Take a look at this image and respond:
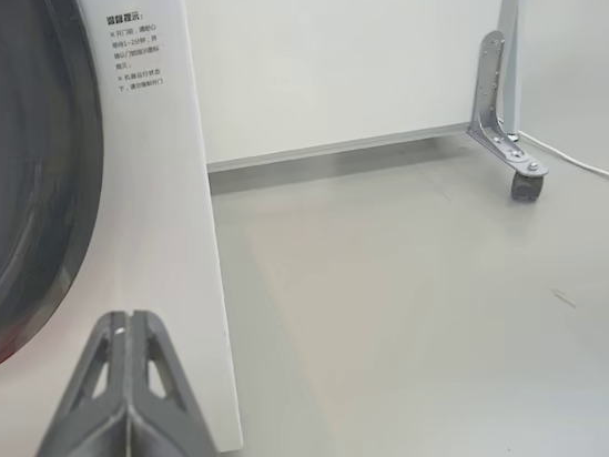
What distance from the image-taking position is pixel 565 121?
137.7 cm

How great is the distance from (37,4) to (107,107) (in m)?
0.077

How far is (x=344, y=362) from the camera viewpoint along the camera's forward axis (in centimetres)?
75.8

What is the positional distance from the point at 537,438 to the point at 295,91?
678 millimetres

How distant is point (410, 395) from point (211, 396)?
281mm

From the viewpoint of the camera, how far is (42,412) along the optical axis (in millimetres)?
480

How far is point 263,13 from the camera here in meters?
0.978

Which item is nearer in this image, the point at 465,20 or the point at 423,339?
the point at 423,339

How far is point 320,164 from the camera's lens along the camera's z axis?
1.253m

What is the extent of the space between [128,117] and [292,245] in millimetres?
655

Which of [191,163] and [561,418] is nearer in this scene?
[191,163]

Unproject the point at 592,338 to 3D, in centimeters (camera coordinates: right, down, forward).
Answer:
(35.7, 14.5, 79.4)

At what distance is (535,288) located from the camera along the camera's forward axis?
884 millimetres

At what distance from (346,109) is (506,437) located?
64.8 cm

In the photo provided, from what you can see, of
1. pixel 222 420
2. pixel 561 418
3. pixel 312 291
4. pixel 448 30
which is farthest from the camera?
pixel 448 30

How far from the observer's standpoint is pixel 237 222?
109.9 centimetres

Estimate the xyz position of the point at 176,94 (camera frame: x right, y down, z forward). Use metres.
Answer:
(-0.087, -0.092, 0.384)

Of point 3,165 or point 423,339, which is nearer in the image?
point 3,165

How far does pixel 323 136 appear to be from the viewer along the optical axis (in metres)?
1.112

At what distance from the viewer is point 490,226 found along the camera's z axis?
3.391 feet

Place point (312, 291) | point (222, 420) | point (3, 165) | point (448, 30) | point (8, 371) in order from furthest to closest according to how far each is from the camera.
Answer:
1. point (448, 30)
2. point (312, 291)
3. point (222, 420)
4. point (8, 371)
5. point (3, 165)

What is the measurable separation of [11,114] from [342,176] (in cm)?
94.1

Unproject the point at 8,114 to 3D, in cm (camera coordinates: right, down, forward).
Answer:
(-19.1, -7.8, 33.7)
